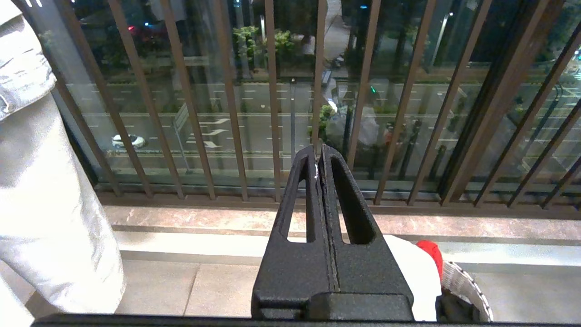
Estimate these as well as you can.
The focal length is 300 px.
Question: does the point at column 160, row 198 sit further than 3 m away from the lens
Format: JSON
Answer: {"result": false}

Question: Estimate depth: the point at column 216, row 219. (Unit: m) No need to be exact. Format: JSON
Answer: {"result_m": 1.15}

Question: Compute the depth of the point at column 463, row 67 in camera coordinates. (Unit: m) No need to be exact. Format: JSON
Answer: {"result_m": 0.78}

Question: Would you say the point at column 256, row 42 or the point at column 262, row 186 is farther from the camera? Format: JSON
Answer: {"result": "point at column 262, row 186"}

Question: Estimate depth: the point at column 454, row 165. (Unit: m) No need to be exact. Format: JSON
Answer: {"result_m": 1.03}

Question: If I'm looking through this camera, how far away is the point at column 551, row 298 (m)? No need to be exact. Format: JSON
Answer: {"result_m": 1.19}

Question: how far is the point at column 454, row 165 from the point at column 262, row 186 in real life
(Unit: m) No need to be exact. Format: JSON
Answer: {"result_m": 0.70}

